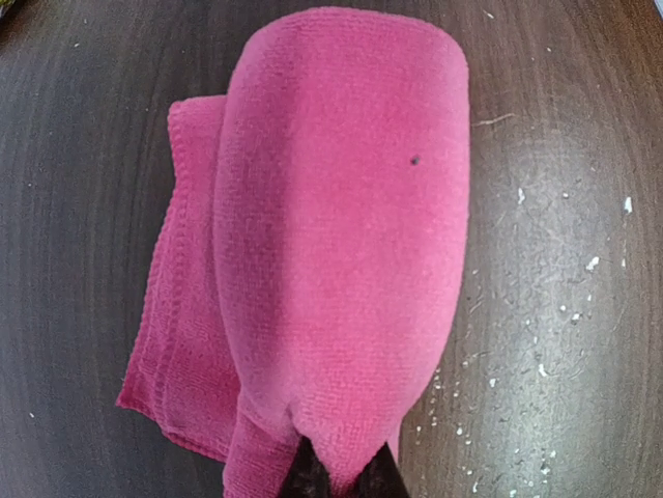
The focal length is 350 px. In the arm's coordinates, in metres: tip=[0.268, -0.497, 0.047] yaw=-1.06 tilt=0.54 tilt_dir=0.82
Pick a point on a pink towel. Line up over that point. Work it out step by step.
Pink towel: pixel (332, 228)
Where the gripper would land: (344, 440)
Error right in the image ≈ 0.003 m
Error up in the image ≈ 0.056 m
Image right, in the arm's axes = (cos(yaw), sin(yaw)) = (cos(-1.06), sin(-1.06)) = (0.489, -0.872)
Image up, in the arm's axes = (-sin(yaw), cos(yaw)) = (0.872, 0.489)
Move = error right × image right + error up × image up = 0.003 × (0.489, -0.872) + 0.056 × (0.872, 0.489) = (0.050, 0.025) m
Target = tip + move = (0.268, -0.497) + (0.050, 0.025) = (0.318, -0.472) m
Length of the move = √(0.050² + 0.025²) = 0.056 m
Lined up before moving (within 0.02 m)? 0.056 ≥ 0.02, so no
